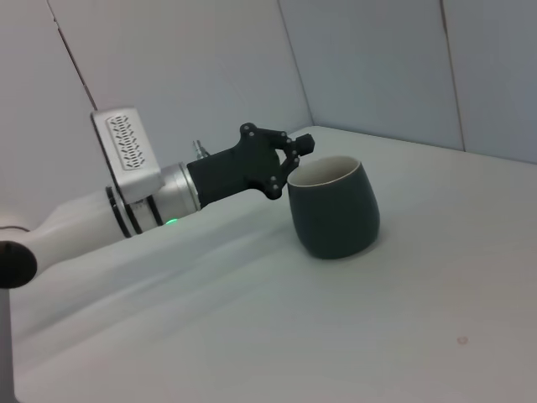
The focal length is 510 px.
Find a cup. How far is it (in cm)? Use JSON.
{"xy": [336, 211], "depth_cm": 50.6}
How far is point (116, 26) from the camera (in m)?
0.82
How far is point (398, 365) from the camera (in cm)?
37.5
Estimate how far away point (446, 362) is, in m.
0.36
